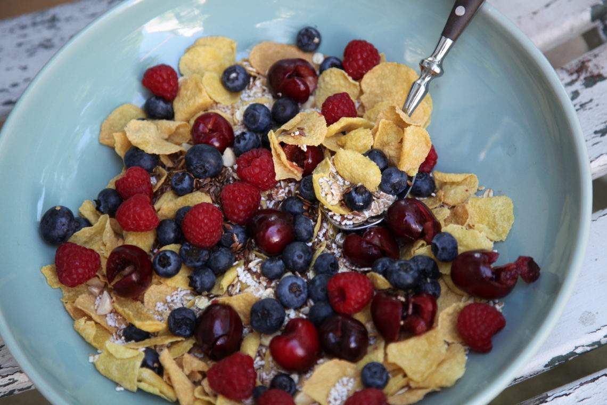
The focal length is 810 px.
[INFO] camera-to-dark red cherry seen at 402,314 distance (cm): 31
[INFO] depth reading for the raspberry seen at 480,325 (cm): 31
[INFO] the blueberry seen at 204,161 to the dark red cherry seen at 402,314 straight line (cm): 11
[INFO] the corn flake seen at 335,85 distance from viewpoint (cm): 38
